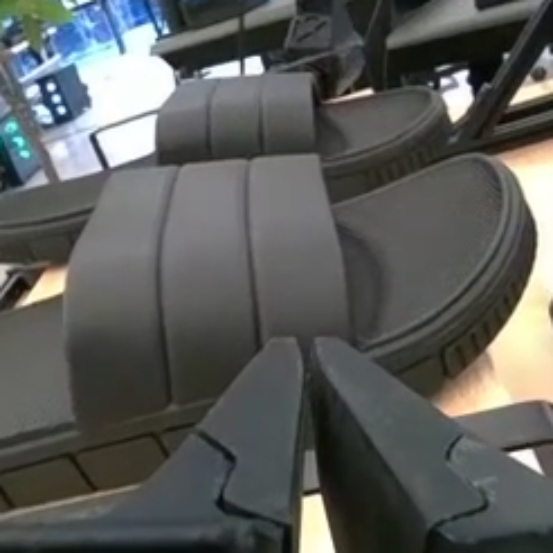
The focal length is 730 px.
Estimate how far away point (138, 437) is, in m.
0.17
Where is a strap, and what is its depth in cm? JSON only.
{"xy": [207, 261], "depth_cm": 17.0}
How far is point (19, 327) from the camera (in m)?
0.23
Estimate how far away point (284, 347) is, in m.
0.10
